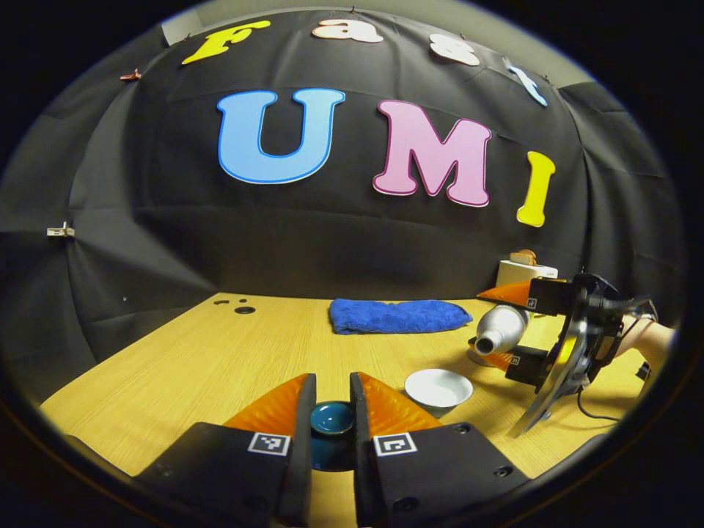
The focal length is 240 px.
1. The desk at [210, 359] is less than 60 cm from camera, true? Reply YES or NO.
YES
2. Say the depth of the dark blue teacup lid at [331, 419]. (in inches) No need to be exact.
The distance between the lens and the dark blue teacup lid at [331, 419] is 4 in.
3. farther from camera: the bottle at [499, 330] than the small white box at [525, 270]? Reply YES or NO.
NO
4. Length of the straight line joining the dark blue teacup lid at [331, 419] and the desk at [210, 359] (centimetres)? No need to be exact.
Measured point to point, the dark blue teacup lid at [331, 419] and the desk at [210, 359] are 28 cm apart.
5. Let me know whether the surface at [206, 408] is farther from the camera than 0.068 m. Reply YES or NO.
YES
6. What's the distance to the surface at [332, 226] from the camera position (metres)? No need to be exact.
The z-distance from the camera to the surface at [332, 226] is 0.58 m.
